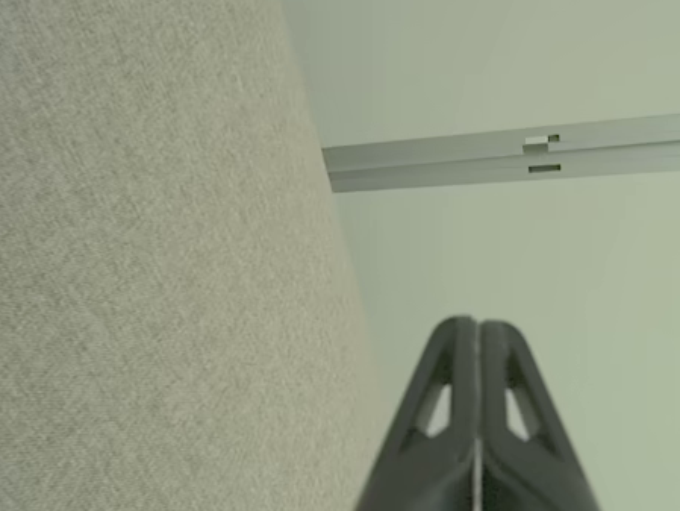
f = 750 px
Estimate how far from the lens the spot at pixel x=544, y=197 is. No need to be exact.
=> About 77 cm
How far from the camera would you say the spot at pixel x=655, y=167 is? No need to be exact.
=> About 72 cm
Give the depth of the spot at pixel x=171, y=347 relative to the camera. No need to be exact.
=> About 25 cm
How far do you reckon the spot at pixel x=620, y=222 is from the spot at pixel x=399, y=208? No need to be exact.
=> About 24 cm
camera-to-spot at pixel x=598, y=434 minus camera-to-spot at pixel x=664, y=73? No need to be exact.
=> About 29 cm
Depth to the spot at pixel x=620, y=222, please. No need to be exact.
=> About 77 cm
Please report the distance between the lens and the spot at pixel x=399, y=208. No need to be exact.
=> About 82 cm
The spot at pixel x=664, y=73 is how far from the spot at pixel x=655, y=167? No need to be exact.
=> About 10 cm
